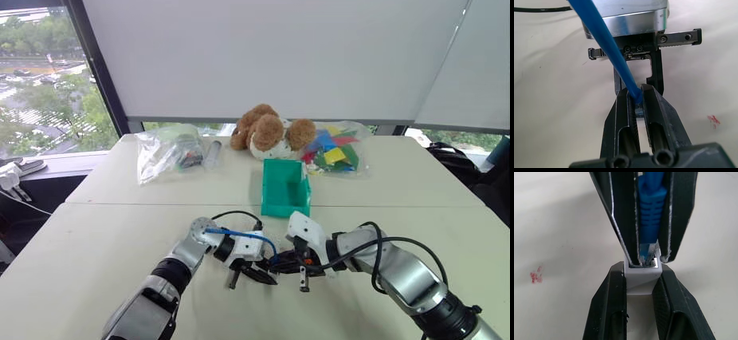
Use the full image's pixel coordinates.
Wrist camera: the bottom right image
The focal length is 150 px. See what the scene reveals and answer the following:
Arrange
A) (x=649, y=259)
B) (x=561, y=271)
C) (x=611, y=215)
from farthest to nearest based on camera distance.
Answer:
(x=561, y=271)
(x=649, y=259)
(x=611, y=215)

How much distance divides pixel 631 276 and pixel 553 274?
0.216 feet

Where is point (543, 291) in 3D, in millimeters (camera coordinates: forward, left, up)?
(103, 58, -25)

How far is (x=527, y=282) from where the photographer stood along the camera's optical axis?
10.6 centimetres

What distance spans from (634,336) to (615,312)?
1.37 inches

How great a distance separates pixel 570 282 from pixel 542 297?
0.022 metres

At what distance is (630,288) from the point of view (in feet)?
0.273

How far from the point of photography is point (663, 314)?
0.220 ft

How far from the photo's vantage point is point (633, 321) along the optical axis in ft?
0.285

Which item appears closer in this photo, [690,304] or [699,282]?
[690,304]

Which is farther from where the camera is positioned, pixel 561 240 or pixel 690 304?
pixel 561 240

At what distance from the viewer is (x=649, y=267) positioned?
0.242 feet

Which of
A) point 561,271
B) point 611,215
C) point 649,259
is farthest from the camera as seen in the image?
point 561,271

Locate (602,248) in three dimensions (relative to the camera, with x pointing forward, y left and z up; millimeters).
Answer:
(114, 18, 6)

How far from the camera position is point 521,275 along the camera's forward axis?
10.9cm

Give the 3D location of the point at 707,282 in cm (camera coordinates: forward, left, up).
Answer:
(9.7, -5.4, -1.7)

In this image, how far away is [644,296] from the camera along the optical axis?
0.300ft

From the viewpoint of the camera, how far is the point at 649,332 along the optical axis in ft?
0.278

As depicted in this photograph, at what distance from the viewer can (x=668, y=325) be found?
6.3cm

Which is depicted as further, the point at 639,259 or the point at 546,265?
the point at 546,265

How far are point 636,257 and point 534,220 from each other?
120 millimetres
